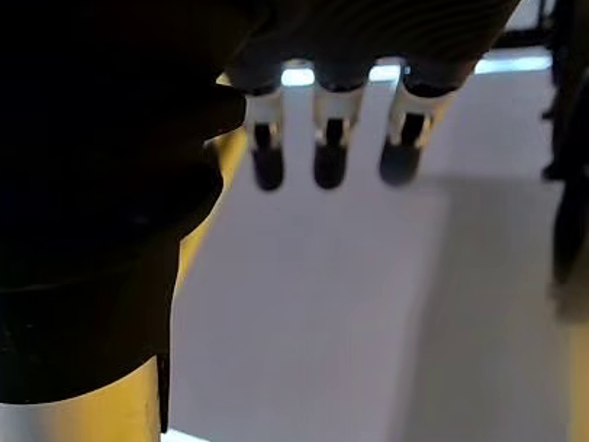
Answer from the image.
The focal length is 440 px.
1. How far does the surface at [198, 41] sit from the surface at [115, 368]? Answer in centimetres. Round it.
roughly 6 centimetres
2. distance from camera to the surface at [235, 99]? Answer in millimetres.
The camera is 67 millimetres from the surface at [235, 99].
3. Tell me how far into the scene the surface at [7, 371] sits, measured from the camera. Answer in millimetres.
Somewhere near 66 millimetres.
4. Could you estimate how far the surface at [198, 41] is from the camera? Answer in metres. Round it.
Around 0.06 metres.
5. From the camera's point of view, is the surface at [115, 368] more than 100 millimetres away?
no
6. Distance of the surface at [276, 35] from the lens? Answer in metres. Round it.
Its depth is about 0.07 metres.
